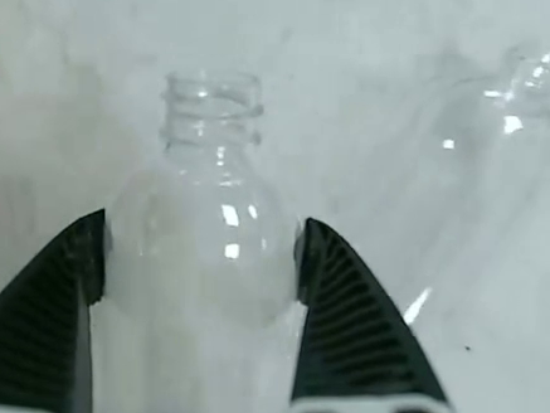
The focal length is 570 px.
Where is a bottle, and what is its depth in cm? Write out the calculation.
Location: (458, 174)
Opposite edges: (398, 133), (519, 214)
Size in pixels = √((519 - 398)² + (214 - 133)²) = 146 px
Physical size ≈ 4.9 cm
Depth = focal length × physical size / size in pixels = 570 × 4.9 / 146 = 19.1 cm
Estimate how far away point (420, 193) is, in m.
0.196
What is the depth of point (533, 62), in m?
0.209
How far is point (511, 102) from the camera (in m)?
0.205
